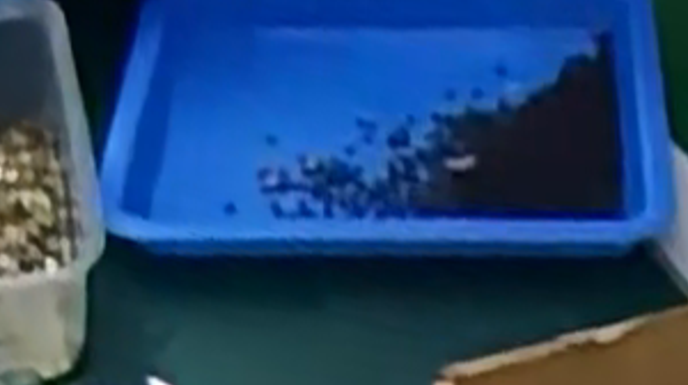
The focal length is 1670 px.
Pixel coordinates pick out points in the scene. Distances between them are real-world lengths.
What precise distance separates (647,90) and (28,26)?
0.249m

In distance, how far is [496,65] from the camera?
0.721 metres

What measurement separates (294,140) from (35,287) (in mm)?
168

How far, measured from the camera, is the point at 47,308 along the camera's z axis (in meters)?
0.559

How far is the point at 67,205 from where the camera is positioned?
25.06 inches

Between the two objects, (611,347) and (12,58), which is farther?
(12,58)

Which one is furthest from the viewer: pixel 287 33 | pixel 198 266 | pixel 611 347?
pixel 287 33

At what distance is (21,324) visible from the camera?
55.9 cm

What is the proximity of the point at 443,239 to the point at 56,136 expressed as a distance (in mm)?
160

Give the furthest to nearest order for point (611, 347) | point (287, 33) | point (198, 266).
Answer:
point (287, 33) → point (198, 266) → point (611, 347)

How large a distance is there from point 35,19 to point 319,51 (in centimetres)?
11.9

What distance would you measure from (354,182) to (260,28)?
0.091 meters

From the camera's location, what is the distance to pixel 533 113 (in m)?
0.694

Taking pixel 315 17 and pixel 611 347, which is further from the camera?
pixel 315 17

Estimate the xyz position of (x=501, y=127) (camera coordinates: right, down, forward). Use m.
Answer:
(0.066, -0.027, 0.700)

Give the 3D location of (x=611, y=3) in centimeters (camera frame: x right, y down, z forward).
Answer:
(10.8, -7.7, 68.0)

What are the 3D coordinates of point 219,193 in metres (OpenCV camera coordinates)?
(-0.049, 0.000, 0.658)

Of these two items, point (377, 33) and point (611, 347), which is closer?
point (611, 347)

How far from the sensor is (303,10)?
2.313ft

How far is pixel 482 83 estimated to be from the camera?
2.356 feet

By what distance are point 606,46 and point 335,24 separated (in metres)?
0.114

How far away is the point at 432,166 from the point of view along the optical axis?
2.143 ft

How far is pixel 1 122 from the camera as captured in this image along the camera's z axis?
0.672m
